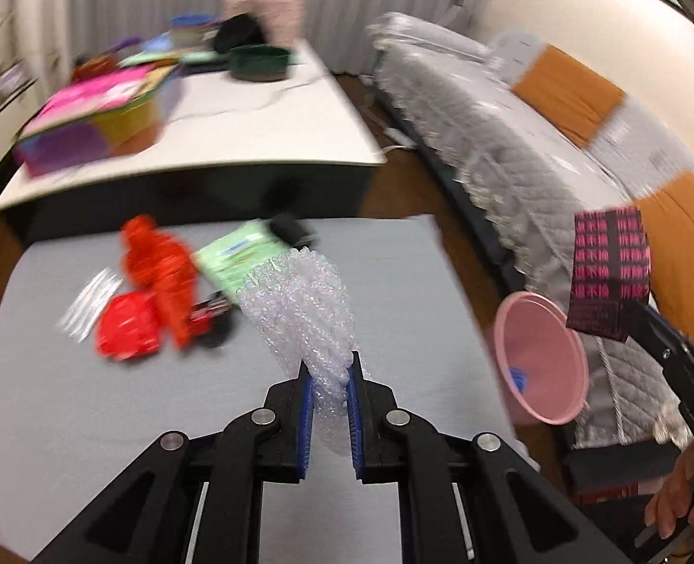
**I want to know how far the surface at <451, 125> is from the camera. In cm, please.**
Close to 90.6 cm.

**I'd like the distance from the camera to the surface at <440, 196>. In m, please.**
I'd say 1.068 m.

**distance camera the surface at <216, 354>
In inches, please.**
10.9 in, roughly.

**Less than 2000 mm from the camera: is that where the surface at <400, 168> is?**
yes

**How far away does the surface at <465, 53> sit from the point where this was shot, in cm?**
About 128.8 cm.

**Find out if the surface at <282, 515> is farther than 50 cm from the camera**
no

